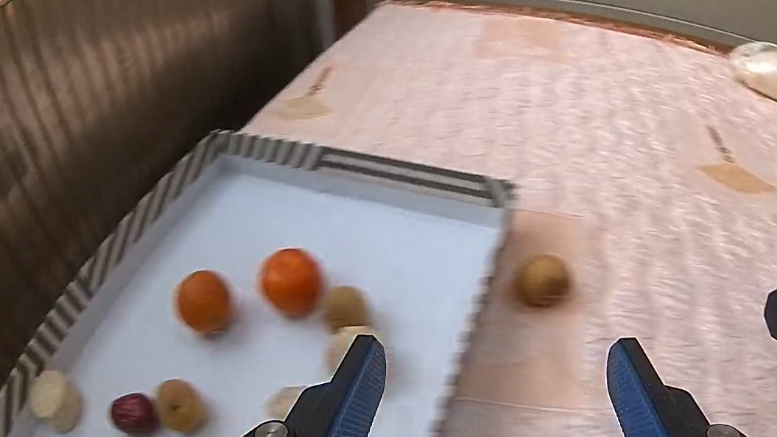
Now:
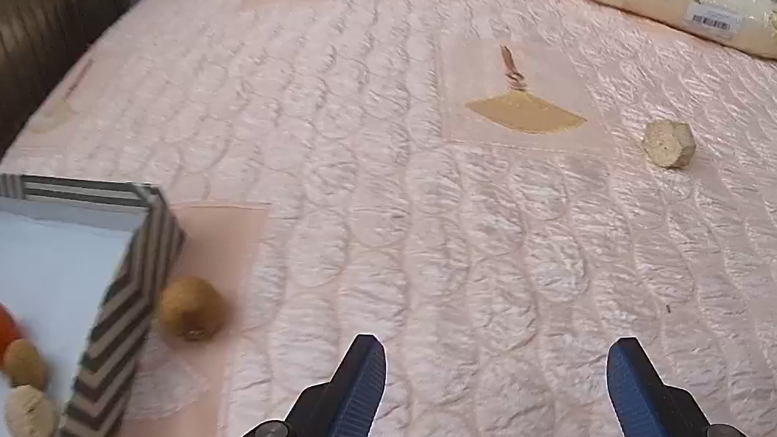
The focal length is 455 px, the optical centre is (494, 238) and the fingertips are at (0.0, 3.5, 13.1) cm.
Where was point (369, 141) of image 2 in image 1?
[639, 183]
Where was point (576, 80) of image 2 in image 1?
[763, 158]
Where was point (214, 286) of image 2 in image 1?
[565, 265]
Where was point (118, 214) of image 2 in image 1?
[447, 200]
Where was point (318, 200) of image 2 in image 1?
[616, 219]
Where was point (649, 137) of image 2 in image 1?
out of view
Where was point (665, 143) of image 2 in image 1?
out of view
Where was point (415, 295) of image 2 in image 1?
[698, 290]
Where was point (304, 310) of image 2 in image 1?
[627, 292]
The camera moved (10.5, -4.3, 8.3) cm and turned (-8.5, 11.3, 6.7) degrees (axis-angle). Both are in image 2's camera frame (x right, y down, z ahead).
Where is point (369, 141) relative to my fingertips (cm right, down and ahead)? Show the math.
In image 1: (639, 183)
Lens distortion: too large to triangulate
Estimated depth ≈ 24.2 cm
Right of the camera ≈ -6.9 cm
Down from the camera ≈ -5.4 cm
From the fingertips = (right, down, depth) - fingertips = (-6.9, -5.4, 24.2) - (0.0, 3.5, 13.1) = (-6.9, -8.9, 11.1) cm
Between the fingers? no
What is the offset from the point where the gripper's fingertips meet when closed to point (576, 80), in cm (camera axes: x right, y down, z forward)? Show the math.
In image 1: (763, 158)
Lens distortion: too large to triangulate
Estimated depth ≈ 31.3 cm
Right of the camera ≈ 6.0 cm
Down from the camera ≈ -11.5 cm
From the fingertips = (right, down, depth) - fingertips = (6.0, -11.5, 31.3) - (0.0, 3.5, 13.1) = (6.0, -15.0, 18.2) cm
Between the fingers? no
